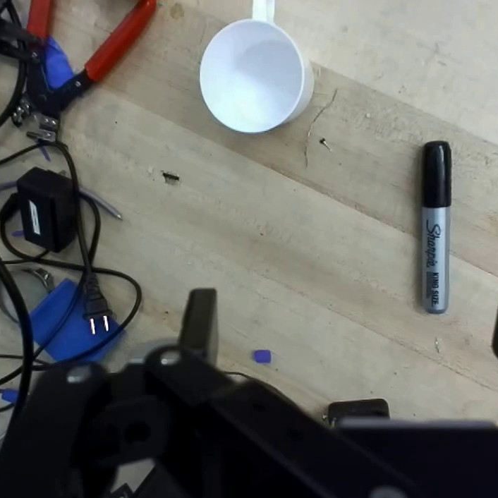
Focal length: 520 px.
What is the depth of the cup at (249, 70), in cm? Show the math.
True size ≈ 7.4 cm
Edges: (225, 27), (280, 124)
Size in the image = √((280 - 225)² + (124 - 27)²) = 112 px
Distance from the camera = focal length · true size / size in the image = 520 · 7.4 / 112 = 34.4 cm
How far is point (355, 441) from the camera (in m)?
0.09
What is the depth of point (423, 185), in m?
0.40
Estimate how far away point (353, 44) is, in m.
0.41
